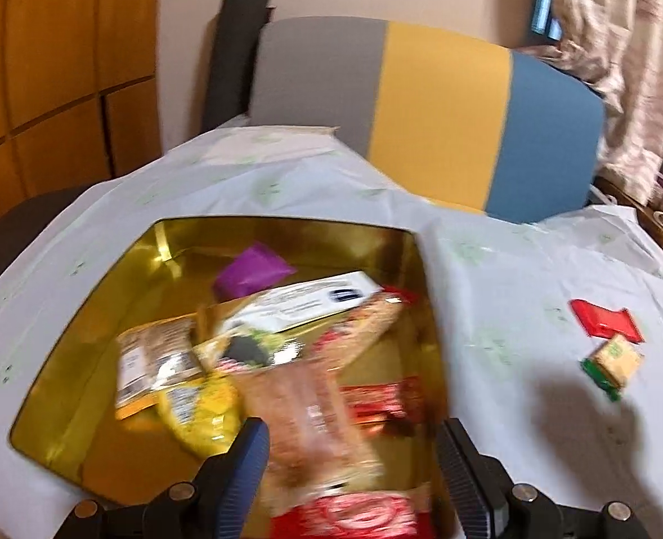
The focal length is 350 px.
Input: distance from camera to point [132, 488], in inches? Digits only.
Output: 6.5
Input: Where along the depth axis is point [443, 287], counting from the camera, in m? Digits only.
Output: 0.354
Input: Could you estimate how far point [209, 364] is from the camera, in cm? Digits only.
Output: 22.0
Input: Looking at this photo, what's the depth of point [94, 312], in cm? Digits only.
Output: 24.6
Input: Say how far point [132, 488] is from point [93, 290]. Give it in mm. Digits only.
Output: 165
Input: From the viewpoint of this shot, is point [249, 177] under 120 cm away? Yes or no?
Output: Yes
